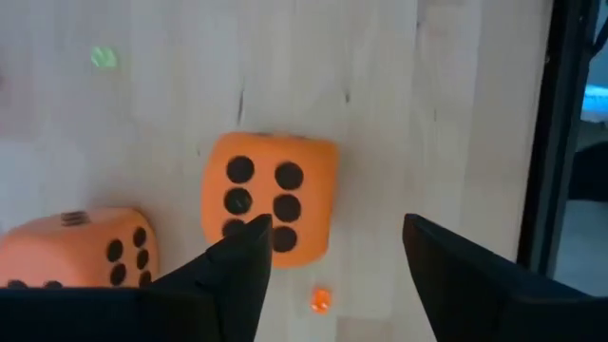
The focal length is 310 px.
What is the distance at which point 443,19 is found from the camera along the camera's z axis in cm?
24.8

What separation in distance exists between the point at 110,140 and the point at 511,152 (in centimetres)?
35.0

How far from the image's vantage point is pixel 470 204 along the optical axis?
0.264 m

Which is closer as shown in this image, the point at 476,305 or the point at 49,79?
the point at 476,305

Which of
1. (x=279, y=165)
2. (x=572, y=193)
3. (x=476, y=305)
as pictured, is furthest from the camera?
(x=572, y=193)

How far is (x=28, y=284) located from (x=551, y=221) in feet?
1.296

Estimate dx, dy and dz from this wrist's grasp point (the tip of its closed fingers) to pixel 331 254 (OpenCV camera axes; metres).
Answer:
(0.012, 0.052, 0.166)

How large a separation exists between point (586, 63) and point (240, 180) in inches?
10.82

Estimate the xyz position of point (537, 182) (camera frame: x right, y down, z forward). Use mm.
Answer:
(195, 7, 257)

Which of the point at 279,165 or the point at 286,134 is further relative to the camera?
the point at 286,134

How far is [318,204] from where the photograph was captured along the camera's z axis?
0.184 meters

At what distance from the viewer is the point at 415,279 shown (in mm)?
97

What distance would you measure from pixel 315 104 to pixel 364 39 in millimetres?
66

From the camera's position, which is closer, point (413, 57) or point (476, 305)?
point (476, 305)

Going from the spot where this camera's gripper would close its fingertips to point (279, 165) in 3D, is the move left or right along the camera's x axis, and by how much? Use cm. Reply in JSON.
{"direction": "left", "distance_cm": 2.6}

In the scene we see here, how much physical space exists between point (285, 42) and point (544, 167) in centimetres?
23.9

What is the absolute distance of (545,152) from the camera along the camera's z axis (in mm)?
250

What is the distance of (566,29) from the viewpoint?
237mm

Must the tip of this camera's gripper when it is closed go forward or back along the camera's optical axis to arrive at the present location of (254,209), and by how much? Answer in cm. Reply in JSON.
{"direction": "forward", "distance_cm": 7.7}

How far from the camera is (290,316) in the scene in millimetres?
285

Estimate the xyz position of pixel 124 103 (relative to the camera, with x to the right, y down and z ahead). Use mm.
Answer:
(-161, -64, 271)

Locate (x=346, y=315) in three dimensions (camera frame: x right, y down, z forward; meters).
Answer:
(0.036, 0.130, 0.282)

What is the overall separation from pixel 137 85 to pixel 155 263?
0.160 meters

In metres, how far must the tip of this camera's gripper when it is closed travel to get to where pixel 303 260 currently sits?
0.087

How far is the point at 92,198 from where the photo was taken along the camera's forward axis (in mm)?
282

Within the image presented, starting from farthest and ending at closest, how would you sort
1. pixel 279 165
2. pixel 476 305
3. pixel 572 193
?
1. pixel 572 193
2. pixel 279 165
3. pixel 476 305

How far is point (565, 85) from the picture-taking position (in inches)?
9.43
